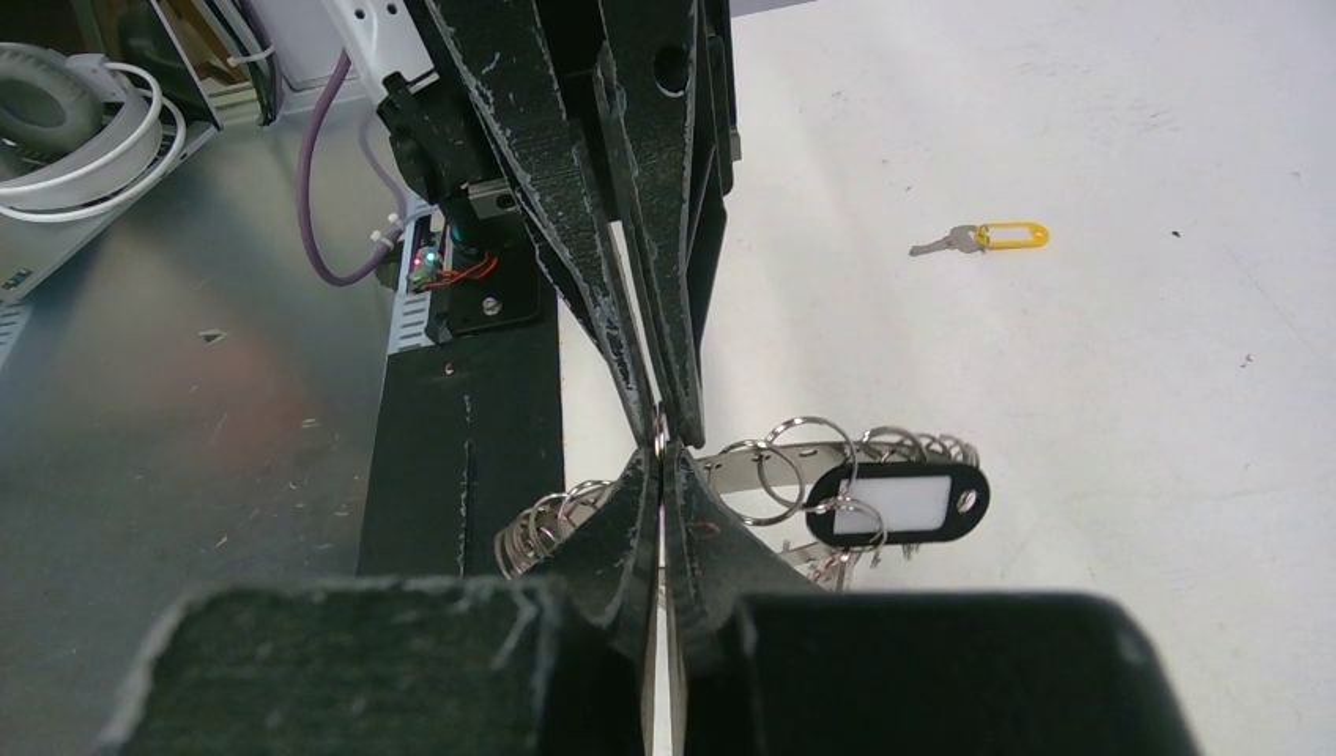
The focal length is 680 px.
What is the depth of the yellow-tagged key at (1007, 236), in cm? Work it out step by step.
True size ≈ 5.0 cm
Endpoints: (976, 236), (1048, 236)
Apparent size = 1048 − 976 = 72 px
Distance from the camera = focal length × true size ÷ apparent size = 680 × 5.0 ÷ 72 = 47.2 cm
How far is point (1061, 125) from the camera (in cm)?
52.5
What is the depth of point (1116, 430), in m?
0.377
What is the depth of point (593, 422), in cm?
43.1
